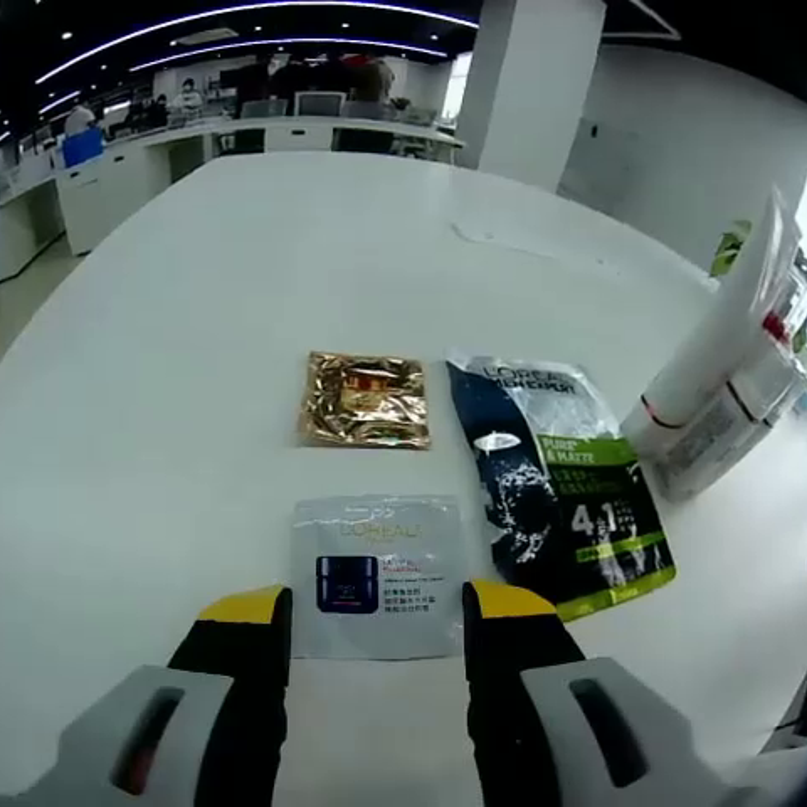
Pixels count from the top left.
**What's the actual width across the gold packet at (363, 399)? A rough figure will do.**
6 cm

